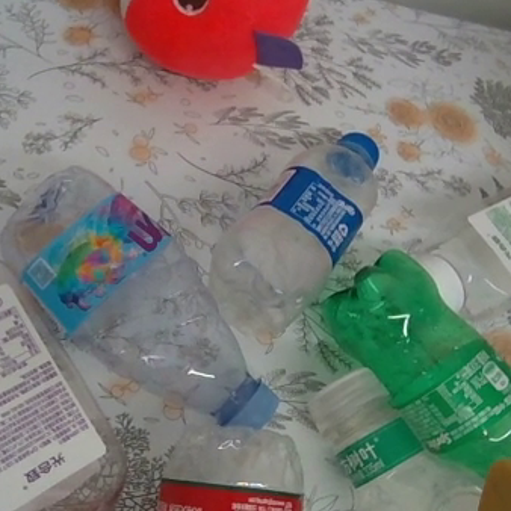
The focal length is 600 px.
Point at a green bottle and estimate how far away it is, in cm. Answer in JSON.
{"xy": [461, 399], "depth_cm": 28.9}
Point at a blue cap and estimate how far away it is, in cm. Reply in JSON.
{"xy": [253, 404], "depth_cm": 29.0}
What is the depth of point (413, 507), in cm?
27.6
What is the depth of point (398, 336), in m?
0.307
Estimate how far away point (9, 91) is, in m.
0.384
